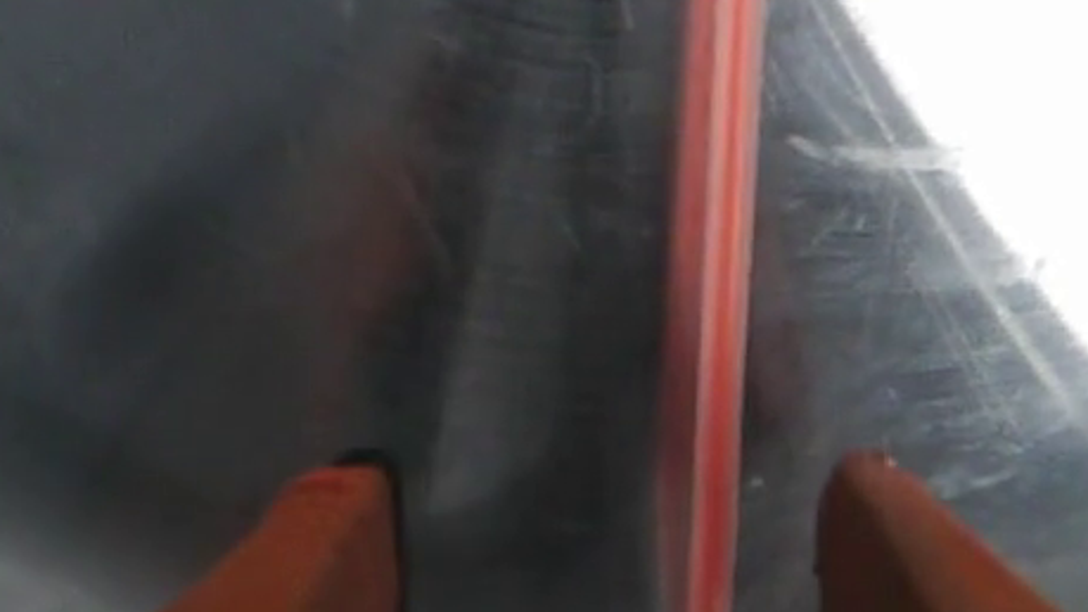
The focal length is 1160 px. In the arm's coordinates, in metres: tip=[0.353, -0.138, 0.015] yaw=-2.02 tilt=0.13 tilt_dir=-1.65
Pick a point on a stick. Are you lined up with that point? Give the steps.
Stick: at (714, 255)
Where the gripper would land: (602, 434)
Gap right in the picture ≈ 0.014 m
Gap up in the picture ≈ 0.022 m
Picture right, in the arm's axes = (cos(yaw), sin(yaw)) = (cos(-2.02), sin(-2.02)) = (-0.434, -0.901)
Picture up, in the arm's axes = (-sin(yaw), cos(yaw)) = (0.901, -0.434)
Move = gap right * picture right + gap up * picture up = 0.014 * (-0.434, -0.901) + 0.022 * (0.901, -0.434) = (0.014, -0.022) m
New position = tip + move = (0.353, -0.138) + (0.014, -0.022) = (0.367, -0.160) m
Length of the move = sqrt(0.014^2 + (-0.022)^2) = 0.026 m
Lined up (within 0.02 m)? 0.026 >= 0.02, so no
